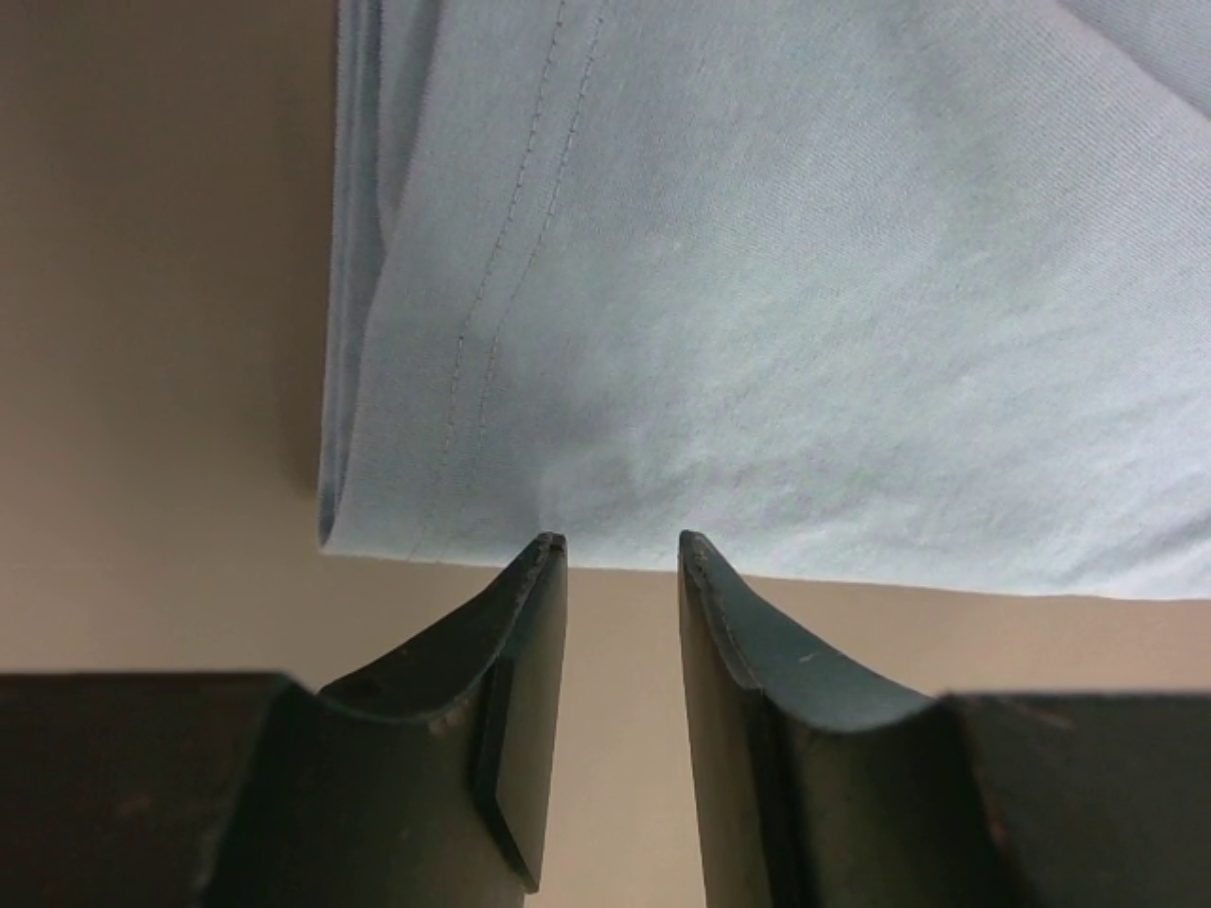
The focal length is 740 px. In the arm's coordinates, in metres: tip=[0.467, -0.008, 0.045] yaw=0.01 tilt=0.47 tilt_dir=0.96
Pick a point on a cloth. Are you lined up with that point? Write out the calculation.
Cloth: pixel (825, 284)
Spot straight below the gripper: (595, 500)
Offset right in the image: about 0.047 m
Offset up in the image: about 0.047 m
Image right, in the arm's axes = (cos(yaw), sin(yaw)) = (cos(0.01), sin(0.01)) = (1.000, 0.010)
Image up, in the arm's axes = (-sin(yaw), cos(yaw)) = (-0.010, 1.000)
Move = offset right * image right + offset up * image up = 0.047 * (1.000, 0.010) + 0.047 * (-0.010, 1.000) = (0.047, 0.047) m
New position = tip + move = (0.467, -0.008) + (0.047, 0.047) = (0.514, 0.039) m
Length of the move = sqrt(0.047^2 + 0.047^2) = 0.066 m
Lined up (within 0.02 m)? 0.066 >= 0.02, so no
